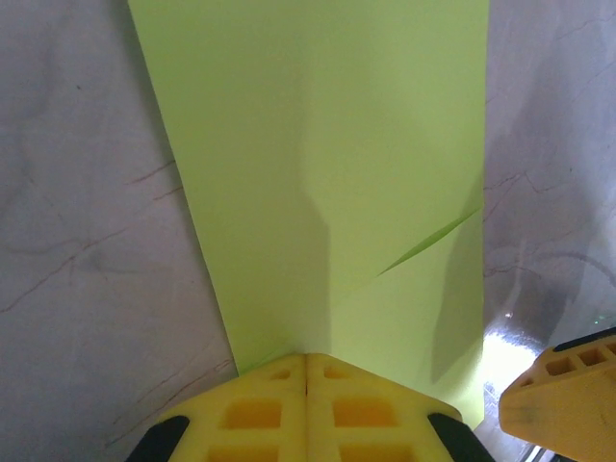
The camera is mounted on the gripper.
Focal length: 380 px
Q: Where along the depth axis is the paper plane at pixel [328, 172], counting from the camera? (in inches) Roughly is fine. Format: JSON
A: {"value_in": 3}
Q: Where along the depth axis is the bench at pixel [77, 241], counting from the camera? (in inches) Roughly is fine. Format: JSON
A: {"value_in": 2}
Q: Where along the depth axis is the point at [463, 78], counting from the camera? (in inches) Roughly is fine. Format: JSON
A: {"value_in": 4}
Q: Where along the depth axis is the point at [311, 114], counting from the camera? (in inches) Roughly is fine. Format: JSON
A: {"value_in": 3}
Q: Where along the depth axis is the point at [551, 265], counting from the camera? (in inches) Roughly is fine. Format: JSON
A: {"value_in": 7}
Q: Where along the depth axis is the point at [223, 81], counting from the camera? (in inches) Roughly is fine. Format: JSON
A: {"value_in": 3}
